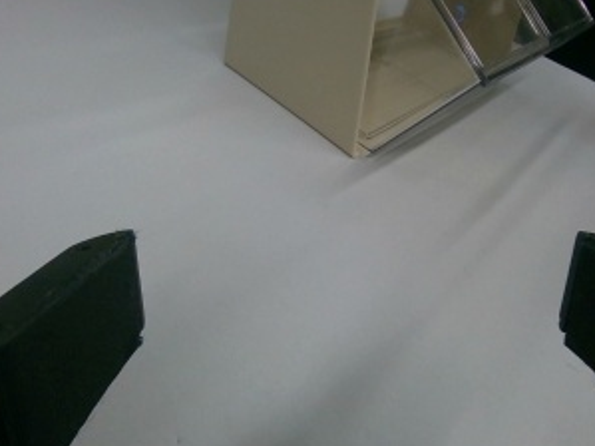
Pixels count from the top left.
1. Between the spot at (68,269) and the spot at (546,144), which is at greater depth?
the spot at (546,144)
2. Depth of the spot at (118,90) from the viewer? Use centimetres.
26.8cm
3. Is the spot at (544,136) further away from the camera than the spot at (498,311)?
yes
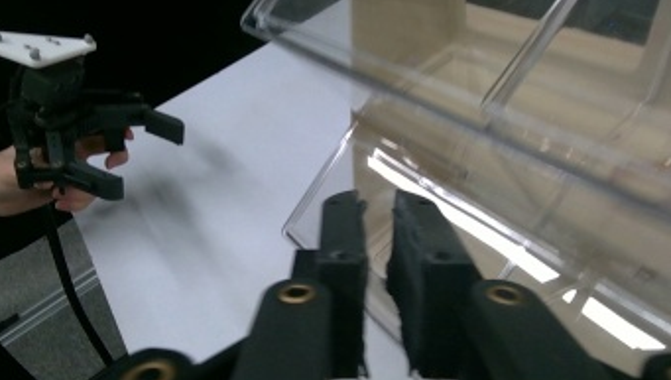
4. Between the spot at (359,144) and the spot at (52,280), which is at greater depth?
the spot at (52,280)
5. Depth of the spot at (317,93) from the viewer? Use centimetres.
52.1cm
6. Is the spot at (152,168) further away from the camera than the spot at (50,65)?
yes
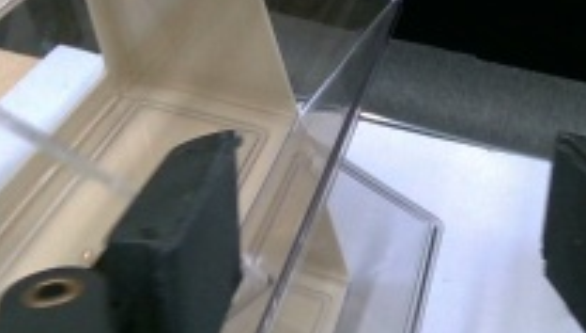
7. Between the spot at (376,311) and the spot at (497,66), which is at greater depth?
the spot at (497,66)
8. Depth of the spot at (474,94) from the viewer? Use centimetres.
137.9cm
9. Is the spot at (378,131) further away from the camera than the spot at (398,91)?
no
